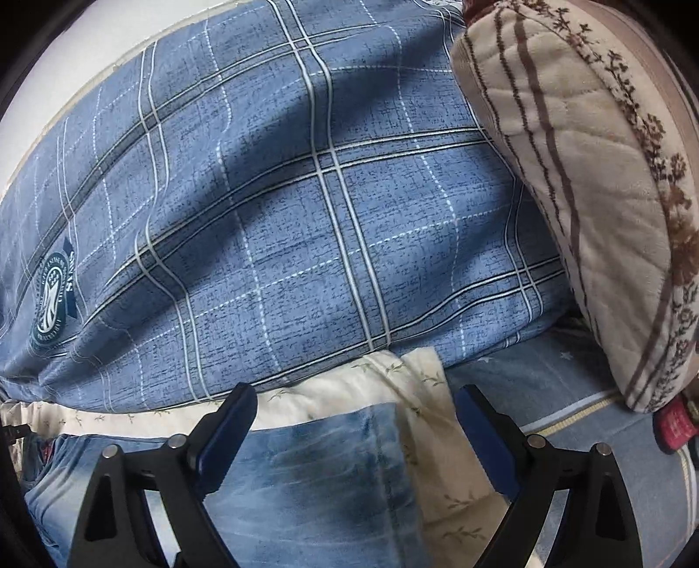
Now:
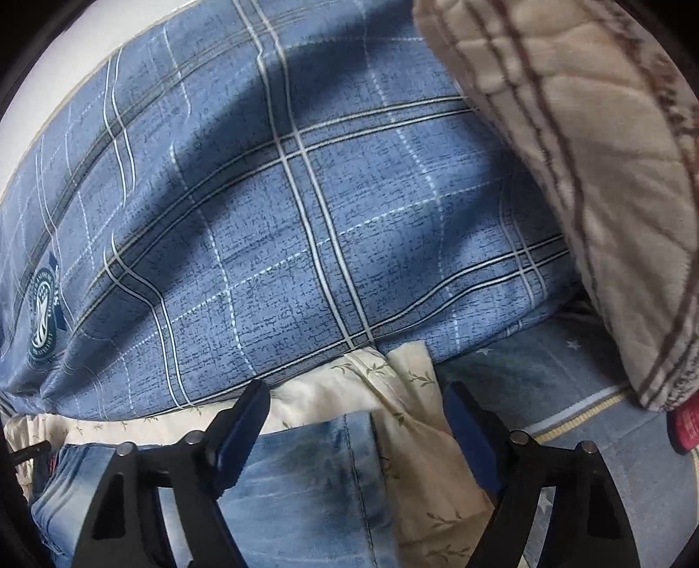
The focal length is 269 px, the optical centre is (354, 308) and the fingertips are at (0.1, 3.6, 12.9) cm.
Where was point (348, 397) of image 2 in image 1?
[370, 392]
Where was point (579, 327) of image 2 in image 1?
[570, 341]
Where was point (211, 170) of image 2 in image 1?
[253, 175]
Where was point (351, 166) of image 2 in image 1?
[380, 186]
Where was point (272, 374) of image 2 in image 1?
[296, 370]
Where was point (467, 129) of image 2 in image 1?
[482, 159]
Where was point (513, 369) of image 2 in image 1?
[513, 375]
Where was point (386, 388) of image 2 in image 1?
[404, 385]
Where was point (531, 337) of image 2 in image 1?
[528, 348]
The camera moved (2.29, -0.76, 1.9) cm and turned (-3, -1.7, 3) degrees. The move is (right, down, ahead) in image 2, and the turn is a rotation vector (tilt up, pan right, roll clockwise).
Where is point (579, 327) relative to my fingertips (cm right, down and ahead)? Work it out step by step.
Same point in image 1: (570, 341)
Lens distortion: significant, but it mostly cancels in the depth
With the camera's turn undone = (570, 341) rotated by (3, 1.7, -3) degrees = (584, 316)
Disparity in y = 316 - 327 = -11 px
Pixels from centre = 316 - 308 = 8 px
Depth = (focal length * move down - pixels from centre * move ahead) / disparity = (269 * (-0.76) - 8 * 1.9) / (-11) = (-204.44 - 15.2) / (-11) = -219.64 / (-11) = 20.0 cm
Right of the camera ≈ 22.7 cm
Down from the camera ≈ 2.0 cm
Offset = (right, down, depth) - fingertips = (22.7, 2.0, 20.0) - (0.1, 3.6, 12.9) = (22.6, -1.6, 7.1) cm
Between the fingers? no
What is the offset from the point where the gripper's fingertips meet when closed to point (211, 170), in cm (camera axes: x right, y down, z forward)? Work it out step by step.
Same point in image 1: (253, 175)
Lens distortion: too large to triangulate
Depth by eye ≈ 14.2 cm
Right of the camera ≈ -9.5 cm
Down from the camera ≈ -9.1 cm
Offset = (right, down, depth) - fingertips = (-9.5, -9.1, 14.2) - (0.1, 3.6, 12.9) = (-9.6, -12.7, 1.3) cm
Between the fingers? no
